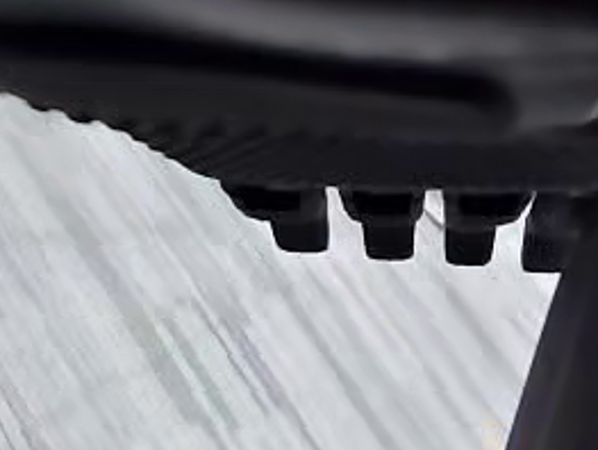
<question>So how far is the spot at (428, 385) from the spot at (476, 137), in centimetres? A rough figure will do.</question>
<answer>119 centimetres.</answer>
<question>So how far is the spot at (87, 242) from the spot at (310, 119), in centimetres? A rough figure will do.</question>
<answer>103 centimetres.</answer>
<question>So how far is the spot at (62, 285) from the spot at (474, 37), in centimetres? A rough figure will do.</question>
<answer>98 centimetres.</answer>
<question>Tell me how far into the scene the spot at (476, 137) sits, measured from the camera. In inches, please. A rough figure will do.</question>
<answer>2 inches.</answer>
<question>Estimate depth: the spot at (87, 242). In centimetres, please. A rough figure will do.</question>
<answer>105 centimetres.</answer>
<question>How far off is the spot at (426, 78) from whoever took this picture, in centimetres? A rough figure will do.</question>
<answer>5 centimetres.</answer>
